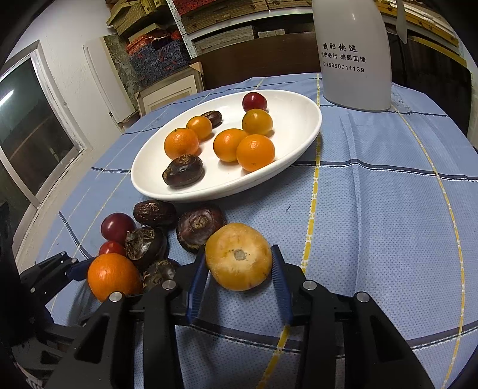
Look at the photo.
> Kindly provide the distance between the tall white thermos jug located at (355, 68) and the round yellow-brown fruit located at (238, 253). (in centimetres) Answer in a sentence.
The estimated distance from the round yellow-brown fruit located at (238, 253) to the tall white thermos jug located at (355, 68) is 30 cm.
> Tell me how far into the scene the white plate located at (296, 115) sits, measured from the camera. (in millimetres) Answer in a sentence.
The z-distance from the camera to the white plate located at (296, 115) is 220 mm.
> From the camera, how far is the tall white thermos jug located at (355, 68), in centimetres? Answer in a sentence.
Relative to the camera, the tall white thermos jug located at (355, 68) sits at a depth of 18 cm.
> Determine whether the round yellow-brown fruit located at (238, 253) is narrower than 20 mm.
no
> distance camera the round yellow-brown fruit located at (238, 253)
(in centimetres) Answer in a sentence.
Relative to the camera, the round yellow-brown fruit located at (238, 253) sits at a depth of 10 cm.
